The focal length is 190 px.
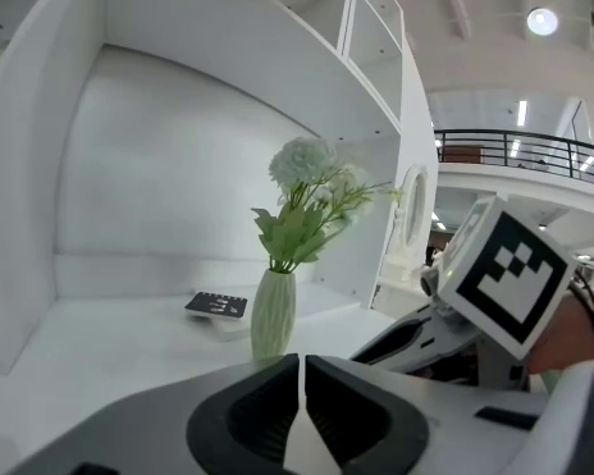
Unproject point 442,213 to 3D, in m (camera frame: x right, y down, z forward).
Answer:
(3.454, -0.656, 3.974)

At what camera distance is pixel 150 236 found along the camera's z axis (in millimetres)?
340

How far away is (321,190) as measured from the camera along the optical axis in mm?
218

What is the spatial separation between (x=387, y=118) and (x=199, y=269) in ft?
1.89

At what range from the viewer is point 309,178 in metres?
0.17

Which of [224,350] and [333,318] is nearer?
[224,350]

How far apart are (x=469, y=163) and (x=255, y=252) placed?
493.8 centimetres

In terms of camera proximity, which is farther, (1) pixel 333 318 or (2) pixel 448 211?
(2) pixel 448 211

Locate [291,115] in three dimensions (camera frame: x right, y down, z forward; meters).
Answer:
(-0.017, -0.349, 0.512)

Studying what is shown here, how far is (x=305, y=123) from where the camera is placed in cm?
54.3

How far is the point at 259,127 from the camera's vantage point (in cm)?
46.9

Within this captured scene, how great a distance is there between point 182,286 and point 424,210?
1.75m

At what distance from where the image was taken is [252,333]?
21.9 cm

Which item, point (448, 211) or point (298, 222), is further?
point (448, 211)

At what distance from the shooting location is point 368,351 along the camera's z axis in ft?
0.51

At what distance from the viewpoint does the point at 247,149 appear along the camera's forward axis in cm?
45.9

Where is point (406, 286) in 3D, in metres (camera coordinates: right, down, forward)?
(0.598, 0.256, 0.942)

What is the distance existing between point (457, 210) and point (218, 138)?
16.845 feet

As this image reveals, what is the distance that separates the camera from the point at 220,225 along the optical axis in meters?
0.44

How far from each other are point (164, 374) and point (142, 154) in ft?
1.26

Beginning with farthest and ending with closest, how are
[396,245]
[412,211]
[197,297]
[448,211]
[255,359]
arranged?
[448,211]
[412,211]
[396,245]
[197,297]
[255,359]

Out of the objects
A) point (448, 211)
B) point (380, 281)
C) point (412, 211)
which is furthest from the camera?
point (448, 211)

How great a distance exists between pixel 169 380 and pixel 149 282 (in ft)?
0.81
